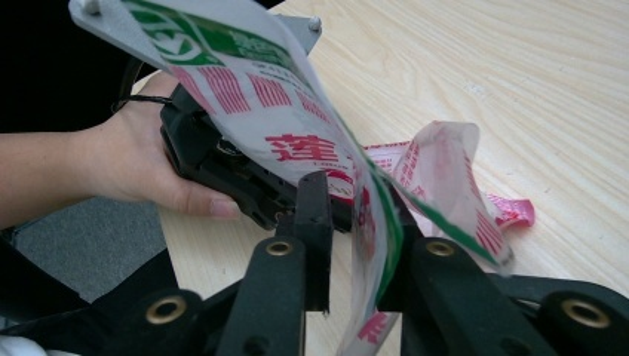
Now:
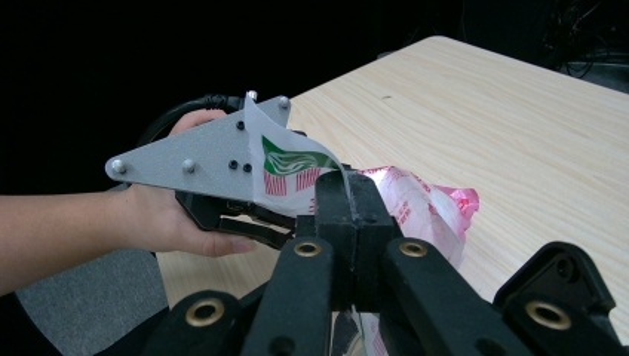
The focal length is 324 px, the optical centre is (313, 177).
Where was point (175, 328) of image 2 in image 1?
on the gripper
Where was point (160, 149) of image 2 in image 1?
moved
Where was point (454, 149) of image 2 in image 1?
[549, 35]
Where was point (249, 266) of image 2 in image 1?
hidden
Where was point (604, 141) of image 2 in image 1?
out of view
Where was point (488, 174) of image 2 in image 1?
[606, 67]
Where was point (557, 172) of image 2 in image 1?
out of view
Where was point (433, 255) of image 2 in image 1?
on the gripper
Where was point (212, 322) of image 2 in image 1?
on the gripper
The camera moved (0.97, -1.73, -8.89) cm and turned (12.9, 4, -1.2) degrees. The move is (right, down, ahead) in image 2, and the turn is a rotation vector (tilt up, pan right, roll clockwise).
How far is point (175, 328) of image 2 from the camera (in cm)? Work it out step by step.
Same point in image 1: it moves with the camera, so can't triangulate
Depth by eye ≈ 5.2 cm
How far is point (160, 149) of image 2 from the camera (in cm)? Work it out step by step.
Same point in image 1: it moved, so can't triangulate
Depth by eye ≈ 13.7 cm
